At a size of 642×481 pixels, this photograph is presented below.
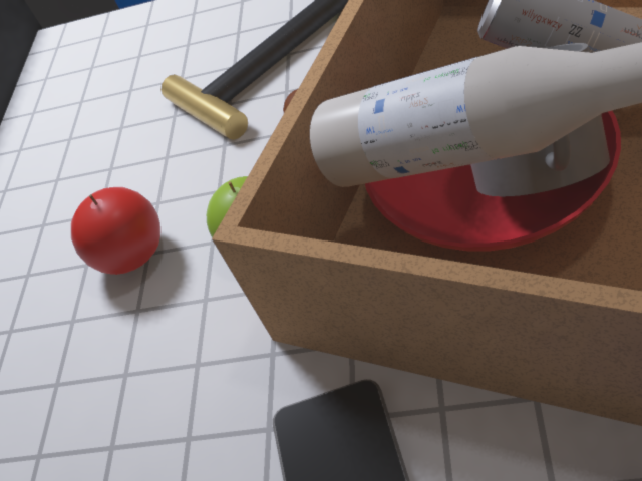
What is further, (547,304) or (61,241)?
(61,241)

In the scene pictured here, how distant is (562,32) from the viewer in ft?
1.80

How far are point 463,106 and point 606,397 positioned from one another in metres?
0.18

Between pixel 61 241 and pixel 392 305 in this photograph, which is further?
pixel 61 241

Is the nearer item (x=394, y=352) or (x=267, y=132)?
(x=394, y=352)

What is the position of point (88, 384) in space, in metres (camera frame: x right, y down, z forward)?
(-0.176, 0.109, 0.586)

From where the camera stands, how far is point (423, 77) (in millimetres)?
458

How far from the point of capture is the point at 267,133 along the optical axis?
2.336 feet

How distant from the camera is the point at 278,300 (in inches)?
19.98

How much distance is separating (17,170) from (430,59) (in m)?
0.43

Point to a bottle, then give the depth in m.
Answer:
[498,105], 0.416 m

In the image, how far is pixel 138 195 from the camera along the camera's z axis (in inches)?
24.67

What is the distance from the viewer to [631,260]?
1.713 feet

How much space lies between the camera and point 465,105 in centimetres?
42.8

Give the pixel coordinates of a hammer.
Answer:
(246, 71)

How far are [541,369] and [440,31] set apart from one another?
393 millimetres

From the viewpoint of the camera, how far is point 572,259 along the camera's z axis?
0.54 metres

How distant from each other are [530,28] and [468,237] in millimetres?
155

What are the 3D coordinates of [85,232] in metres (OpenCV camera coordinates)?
(-0.184, -0.006, 0.603)
